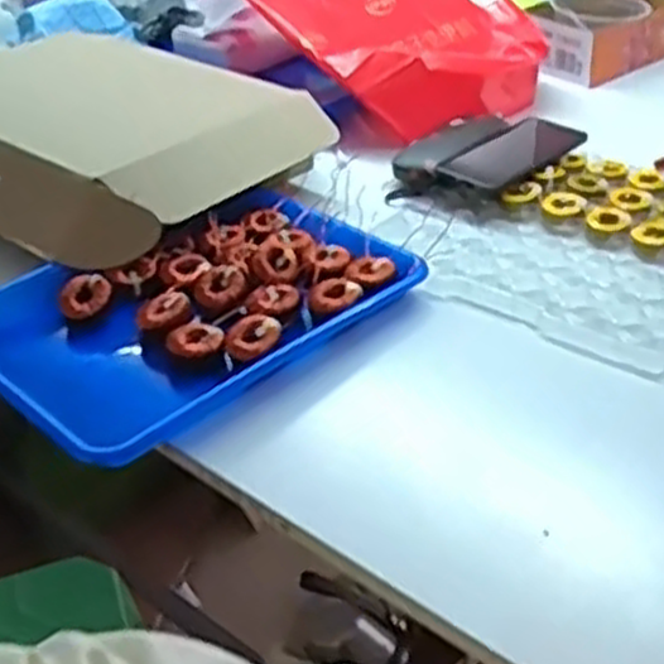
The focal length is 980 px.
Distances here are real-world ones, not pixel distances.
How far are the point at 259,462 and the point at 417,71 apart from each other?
0.489 m

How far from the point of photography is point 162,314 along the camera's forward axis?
78.1cm

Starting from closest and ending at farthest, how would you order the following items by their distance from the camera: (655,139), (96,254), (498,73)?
(96,254) < (498,73) < (655,139)

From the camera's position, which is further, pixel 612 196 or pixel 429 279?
pixel 612 196

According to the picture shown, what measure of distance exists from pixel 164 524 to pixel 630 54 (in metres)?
1.073

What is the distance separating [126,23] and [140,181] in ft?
1.737

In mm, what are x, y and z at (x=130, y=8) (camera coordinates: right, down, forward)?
(-275, -444, 1351)

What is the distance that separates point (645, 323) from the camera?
76.5 cm

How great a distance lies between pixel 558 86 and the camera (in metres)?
1.157

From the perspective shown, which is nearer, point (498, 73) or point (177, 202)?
point (177, 202)

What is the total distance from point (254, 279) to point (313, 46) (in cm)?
40.9

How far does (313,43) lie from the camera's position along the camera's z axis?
110.8 centimetres

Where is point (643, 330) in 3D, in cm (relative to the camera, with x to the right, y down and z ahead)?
(24.4, -0.2, 75.9)

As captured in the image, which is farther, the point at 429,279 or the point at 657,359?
the point at 429,279

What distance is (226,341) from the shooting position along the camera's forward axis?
2.487ft

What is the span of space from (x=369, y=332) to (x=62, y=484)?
1059 mm

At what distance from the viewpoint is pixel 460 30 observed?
1.138 m

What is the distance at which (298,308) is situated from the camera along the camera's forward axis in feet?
2.619

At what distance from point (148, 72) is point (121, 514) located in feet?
3.001

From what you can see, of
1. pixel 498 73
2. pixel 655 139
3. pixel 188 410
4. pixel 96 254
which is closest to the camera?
pixel 188 410

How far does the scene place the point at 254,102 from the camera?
98.2 cm

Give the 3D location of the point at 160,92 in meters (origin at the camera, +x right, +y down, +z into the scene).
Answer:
(-0.174, -0.244, 1.005)

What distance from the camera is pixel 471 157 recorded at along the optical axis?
3.268 ft
